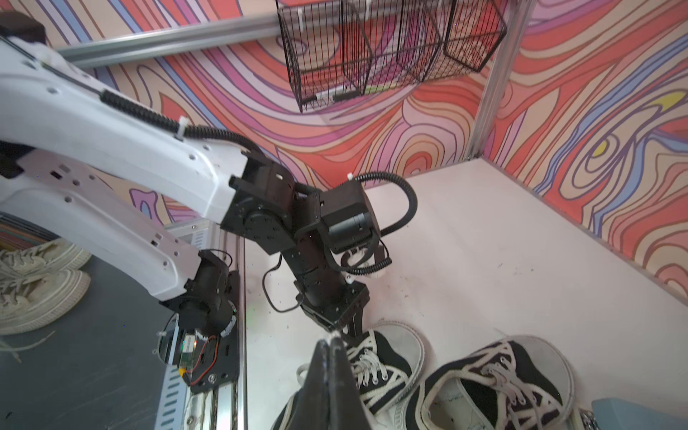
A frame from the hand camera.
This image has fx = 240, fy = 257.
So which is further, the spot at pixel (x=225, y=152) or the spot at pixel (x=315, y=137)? The spot at pixel (x=315, y=137).
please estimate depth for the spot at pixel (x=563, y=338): 376 mm.
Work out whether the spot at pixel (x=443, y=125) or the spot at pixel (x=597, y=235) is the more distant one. The spot at pixel (x=443, y=125).
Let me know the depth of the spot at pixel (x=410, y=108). 640 mm.
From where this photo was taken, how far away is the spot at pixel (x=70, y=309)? 475 mm.
